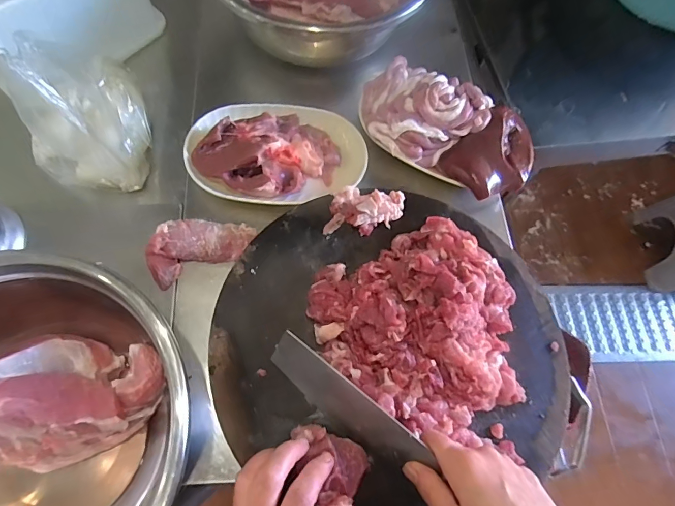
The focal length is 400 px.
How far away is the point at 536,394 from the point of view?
400mm

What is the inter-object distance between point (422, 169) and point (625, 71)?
19.17 inches

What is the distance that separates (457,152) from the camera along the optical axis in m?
0.507

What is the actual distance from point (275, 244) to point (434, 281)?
0.169 metres

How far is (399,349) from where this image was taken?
1.201ft

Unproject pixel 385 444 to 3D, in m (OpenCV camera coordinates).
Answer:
(0.040, 0.163, 0.345)

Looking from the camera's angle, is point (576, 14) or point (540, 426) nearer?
point (540, 426)

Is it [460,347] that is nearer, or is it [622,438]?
[460,347]

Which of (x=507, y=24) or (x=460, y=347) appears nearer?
(x=460, y=347)

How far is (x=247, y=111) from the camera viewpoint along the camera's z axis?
0.518 meters

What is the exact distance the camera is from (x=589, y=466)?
1.122 metres

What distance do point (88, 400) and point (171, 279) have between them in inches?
6.14

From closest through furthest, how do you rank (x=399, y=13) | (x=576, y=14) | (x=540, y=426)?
(x=540, y=426) < (x=399, y=13) < (x=576, y=14)

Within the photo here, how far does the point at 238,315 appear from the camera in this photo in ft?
1.292

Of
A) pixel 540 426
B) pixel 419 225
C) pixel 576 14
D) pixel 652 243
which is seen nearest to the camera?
pixel 540 426

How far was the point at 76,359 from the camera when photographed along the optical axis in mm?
349

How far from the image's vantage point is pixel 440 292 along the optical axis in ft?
1.212

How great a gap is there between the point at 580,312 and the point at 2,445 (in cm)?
143.9

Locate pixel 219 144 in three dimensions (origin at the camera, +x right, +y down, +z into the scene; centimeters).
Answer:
(-14.5, -13.3, 48.1)

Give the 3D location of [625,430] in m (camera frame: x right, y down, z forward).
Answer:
(0.803, 0.498, 1.190)

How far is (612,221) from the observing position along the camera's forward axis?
4.877 feet

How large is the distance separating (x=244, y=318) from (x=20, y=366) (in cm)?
19.1

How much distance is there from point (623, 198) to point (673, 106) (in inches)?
35.53
